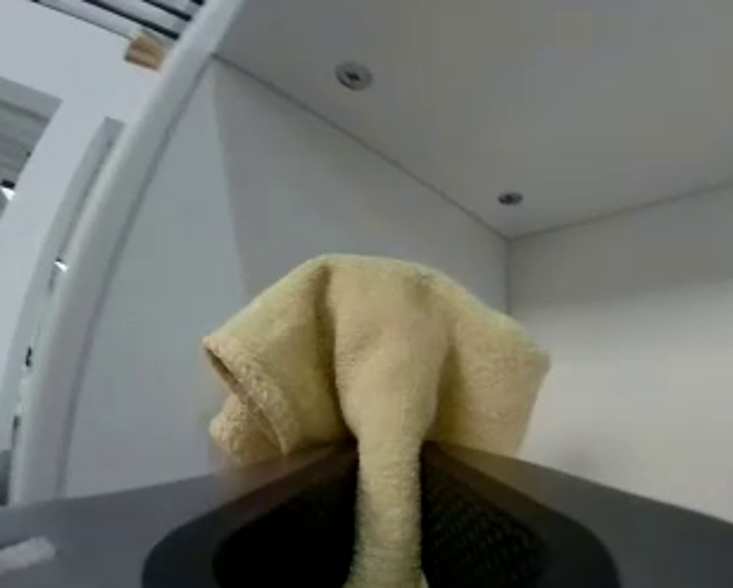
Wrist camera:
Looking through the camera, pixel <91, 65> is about 126 cm away.
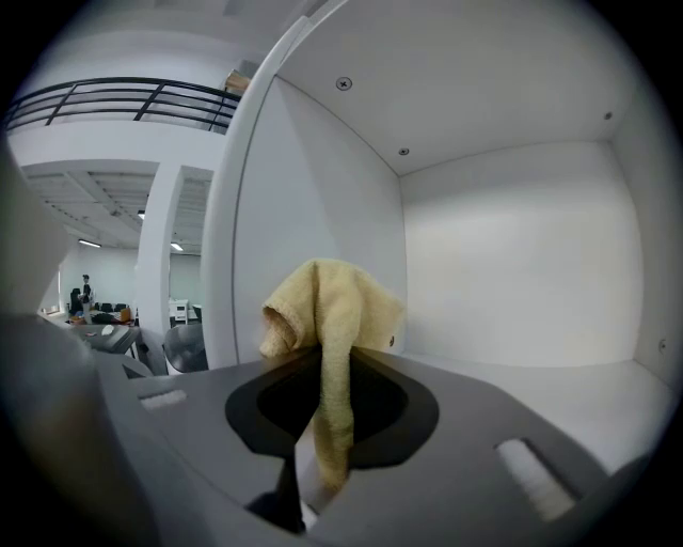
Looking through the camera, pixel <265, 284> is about 9 cm away.
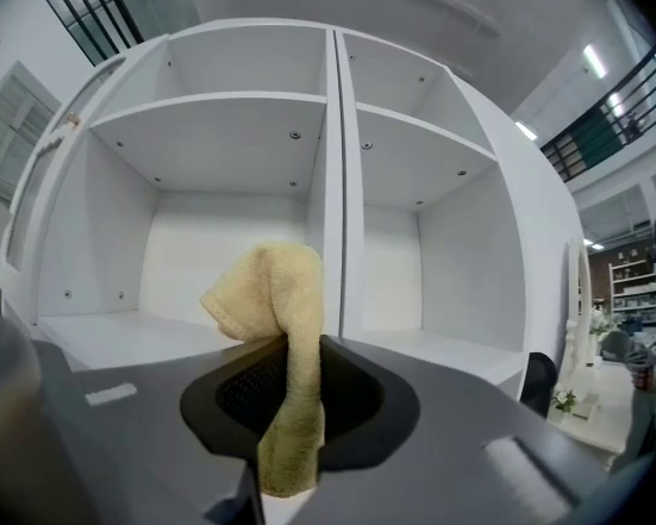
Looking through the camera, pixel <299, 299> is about 10 cm away.
